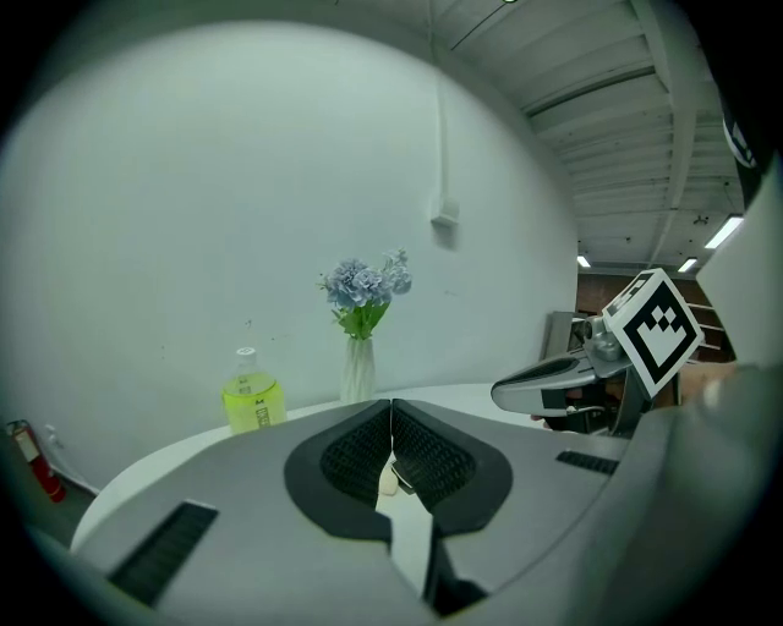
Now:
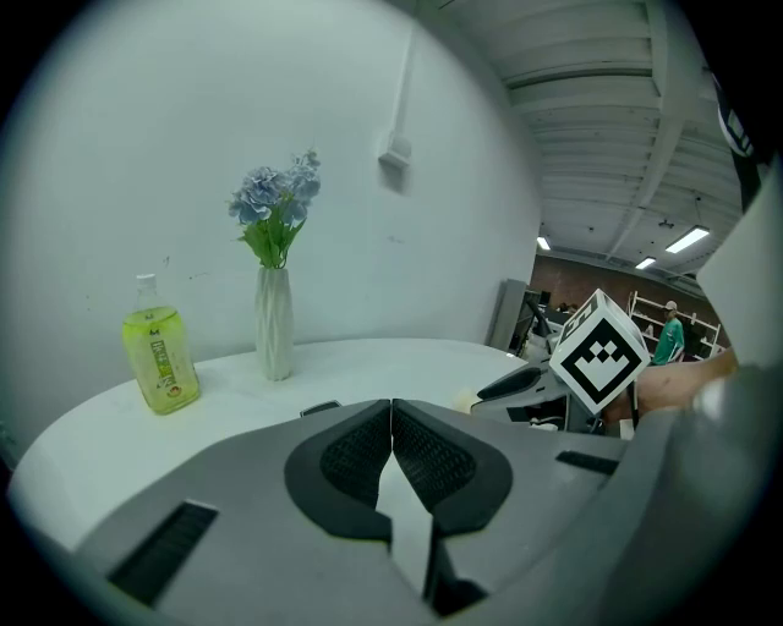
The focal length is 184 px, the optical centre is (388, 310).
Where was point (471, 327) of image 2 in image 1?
[521, 363]
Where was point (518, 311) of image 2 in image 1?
[566, 343]
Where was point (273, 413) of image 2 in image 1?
hidden
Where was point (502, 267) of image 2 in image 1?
[546, 298]
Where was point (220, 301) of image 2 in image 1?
[301, 359]
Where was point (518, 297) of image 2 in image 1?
[565, 329]
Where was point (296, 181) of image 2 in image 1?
[396, 283]
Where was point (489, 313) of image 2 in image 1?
[538, 347]
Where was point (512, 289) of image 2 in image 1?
[558, 320]
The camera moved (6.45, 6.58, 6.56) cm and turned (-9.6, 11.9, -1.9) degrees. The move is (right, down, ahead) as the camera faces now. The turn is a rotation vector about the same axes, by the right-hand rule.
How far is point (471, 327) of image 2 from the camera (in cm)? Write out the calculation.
Match in image 1: (521, 363)
Lens distortion: too large to triangulate
Estimated depth ≈ 105.0 cm
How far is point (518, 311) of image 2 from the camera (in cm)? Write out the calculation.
Match in image 1: (566, 343)
Lens distortion: too large to triangulate
Estimated depth ≈ 109.2 cm
